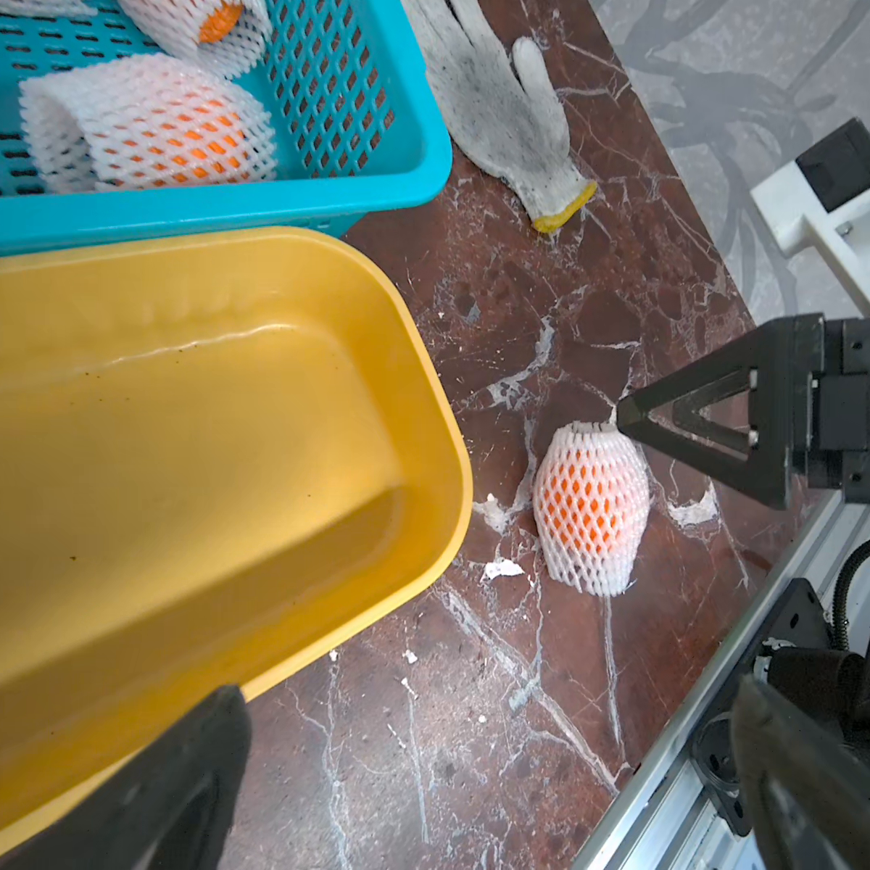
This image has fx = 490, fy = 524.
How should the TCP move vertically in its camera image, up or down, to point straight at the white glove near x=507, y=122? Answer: up
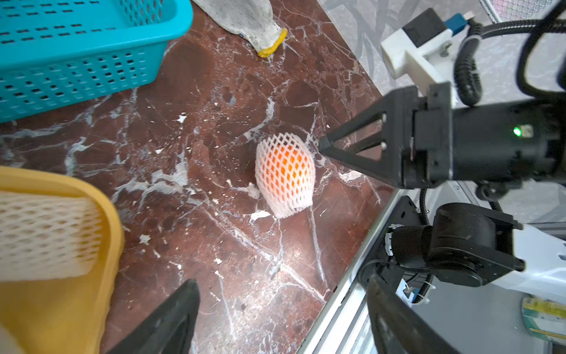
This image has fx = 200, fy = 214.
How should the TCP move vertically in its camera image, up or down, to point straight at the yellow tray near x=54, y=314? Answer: down
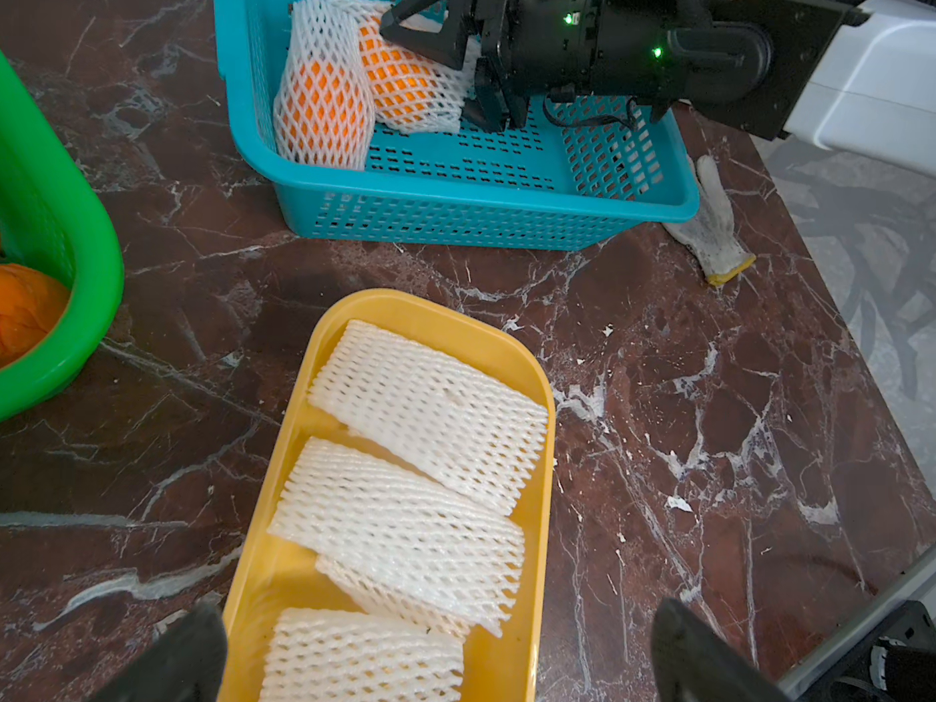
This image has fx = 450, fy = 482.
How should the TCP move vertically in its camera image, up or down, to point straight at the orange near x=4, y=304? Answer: up
